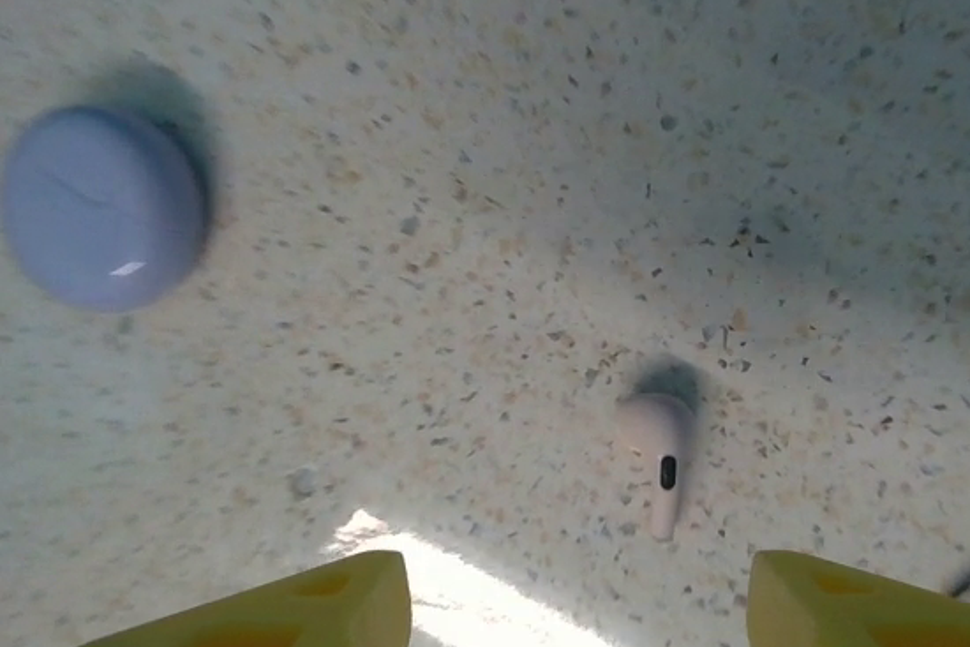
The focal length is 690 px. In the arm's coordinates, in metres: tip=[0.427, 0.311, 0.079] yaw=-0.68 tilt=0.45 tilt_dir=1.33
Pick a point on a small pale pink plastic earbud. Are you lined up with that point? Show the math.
Small pale pink plastic earbud: pixel (656, 422)
Spot straight below the gripper: (632, 466)
Error right in the picture: about 0.007 m
Error up in the picture: about 0.012 m
Picture right, in the arm's axes = (cos(yaw), sin(yaw)) = (cos(-0.68), sin(-0.68)) = (0.778, -0.629)
Picture up, in the arm's axes = (-sin(yaw), cos(yaw)) = (0.629, 0.778)
Move = error right * picture right + error up * picture up = 0.007 * (0.778, -0.629) + 0.012 * (0.629, 0.778) = (0.013, 0.005) m
Goal = tip + move = (0.427, 0.311) + (0.013, 0.005) = (0.440, 0.316) m
Length of the move = sqrt(0.013^2 + 0.005^2) = 0.014 m
Lined up (within 0.02 m)? 0.014 < 0.02, so yes
